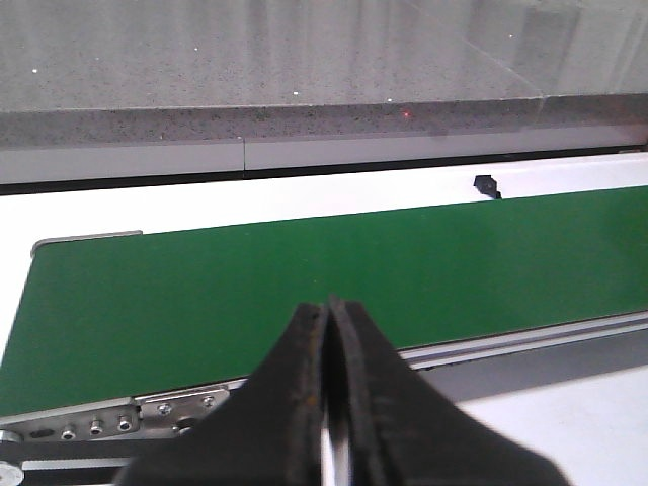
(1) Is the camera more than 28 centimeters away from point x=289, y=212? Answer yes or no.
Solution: Yes.
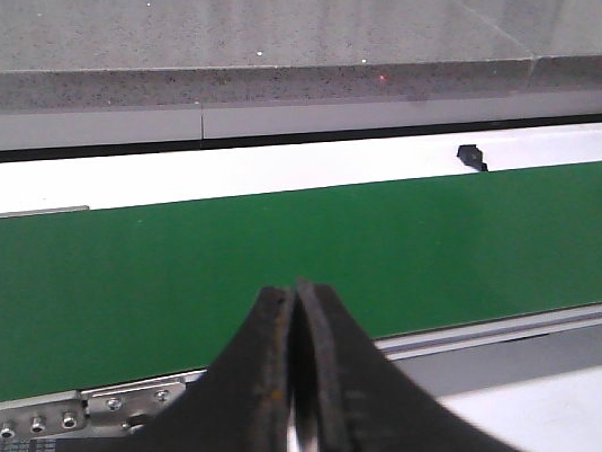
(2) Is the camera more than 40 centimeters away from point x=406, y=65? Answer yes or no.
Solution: Yes.
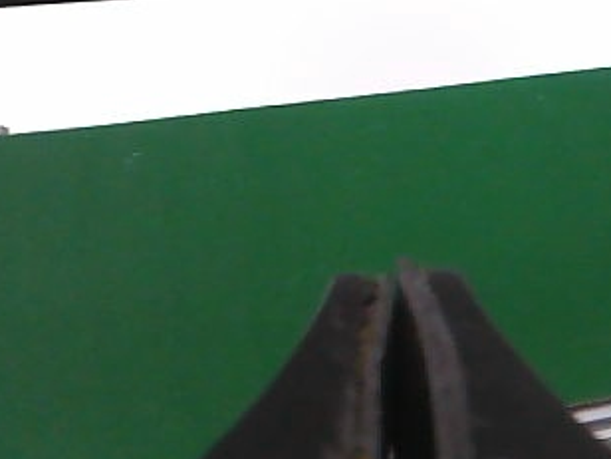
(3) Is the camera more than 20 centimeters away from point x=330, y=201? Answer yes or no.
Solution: Yes.
